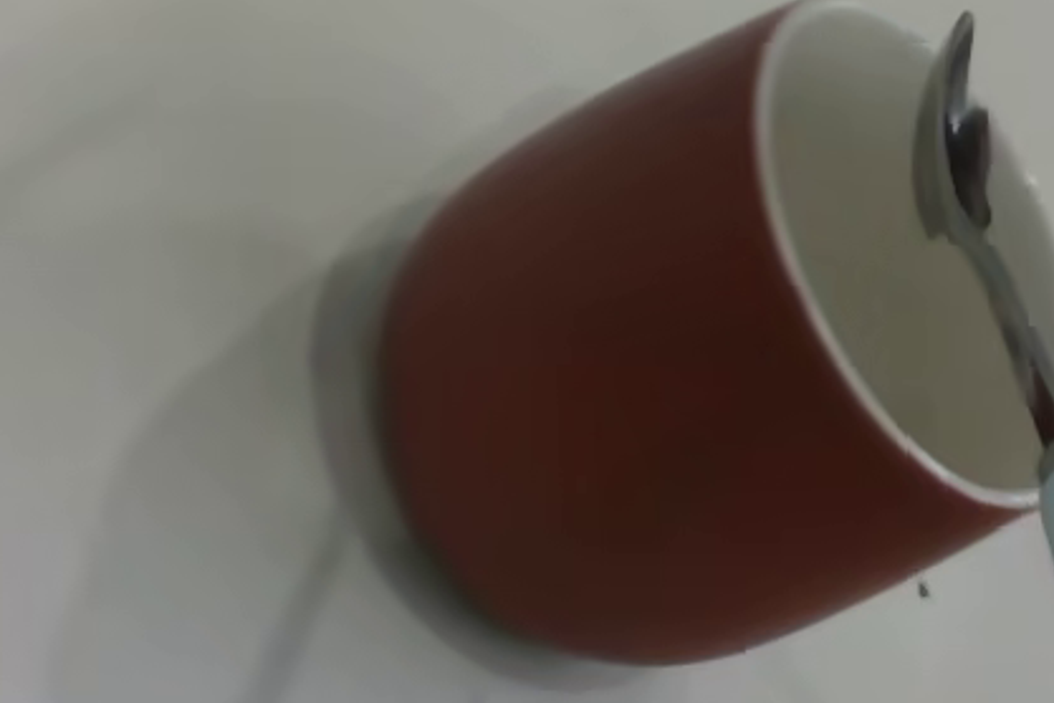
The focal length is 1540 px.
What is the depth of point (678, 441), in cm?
21.8
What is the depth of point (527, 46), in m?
0.325
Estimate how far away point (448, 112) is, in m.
0.301
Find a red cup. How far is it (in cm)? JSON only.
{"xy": [698, 400], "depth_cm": 21.5}
